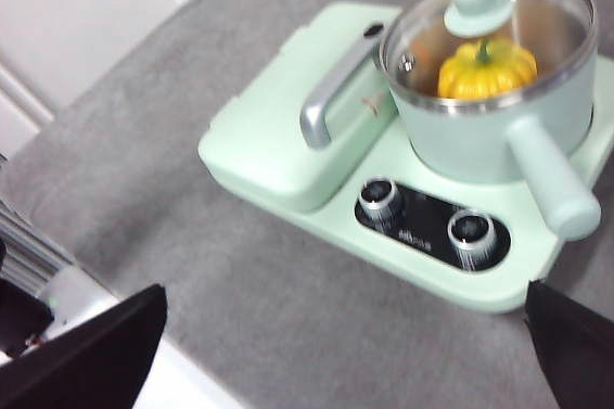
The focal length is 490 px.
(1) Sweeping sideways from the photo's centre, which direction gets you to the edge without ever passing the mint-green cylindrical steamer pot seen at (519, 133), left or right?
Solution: Left
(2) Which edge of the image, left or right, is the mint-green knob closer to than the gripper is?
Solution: Right
